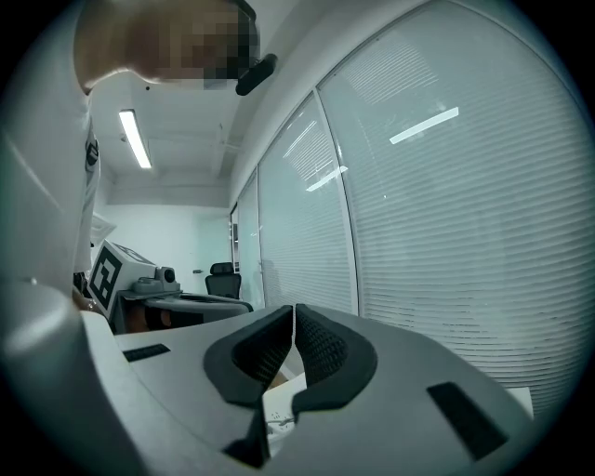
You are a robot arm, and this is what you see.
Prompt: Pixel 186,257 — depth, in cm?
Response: about 249.8 centimetres

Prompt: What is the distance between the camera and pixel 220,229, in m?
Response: about 3.021 metres

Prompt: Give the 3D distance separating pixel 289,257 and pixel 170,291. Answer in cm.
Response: about 90.8 centimetres

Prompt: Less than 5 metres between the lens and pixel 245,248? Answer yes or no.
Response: yes

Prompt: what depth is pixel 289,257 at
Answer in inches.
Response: about 40.4 inches

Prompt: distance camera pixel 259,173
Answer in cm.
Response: about 154.8 centimetres

